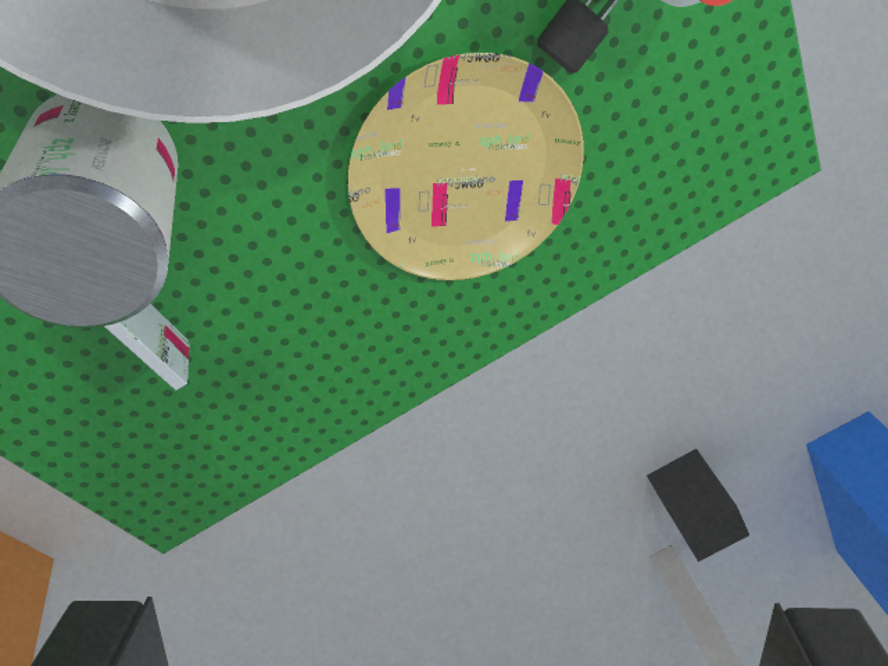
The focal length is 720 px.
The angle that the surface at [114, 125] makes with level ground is 90°.
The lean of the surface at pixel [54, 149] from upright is 0°.
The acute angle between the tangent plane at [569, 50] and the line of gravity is 89°.
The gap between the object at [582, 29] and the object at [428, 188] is 0.8 centimetres.
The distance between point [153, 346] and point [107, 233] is 13.6 centimetres.
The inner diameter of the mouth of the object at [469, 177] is 14.3 centimetres.
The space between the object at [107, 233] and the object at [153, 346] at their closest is 3.8 centimetres.
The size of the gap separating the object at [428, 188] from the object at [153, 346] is 13.5 centimetres.
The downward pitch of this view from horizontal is 50°.
